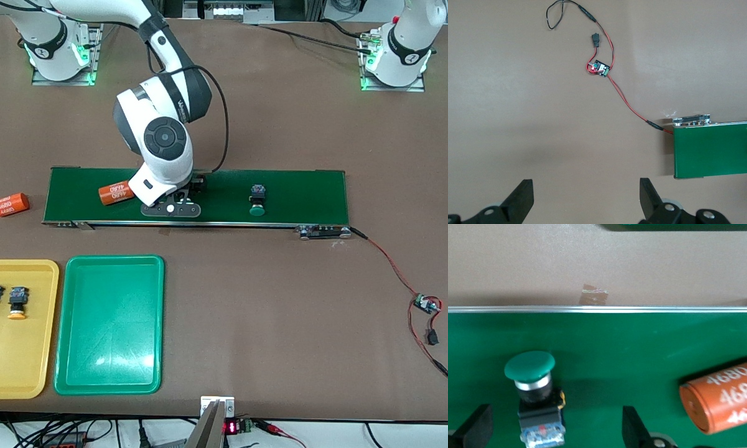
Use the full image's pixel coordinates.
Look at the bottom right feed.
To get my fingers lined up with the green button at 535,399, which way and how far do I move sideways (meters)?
0.02 to the left
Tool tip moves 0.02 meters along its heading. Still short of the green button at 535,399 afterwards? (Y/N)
N
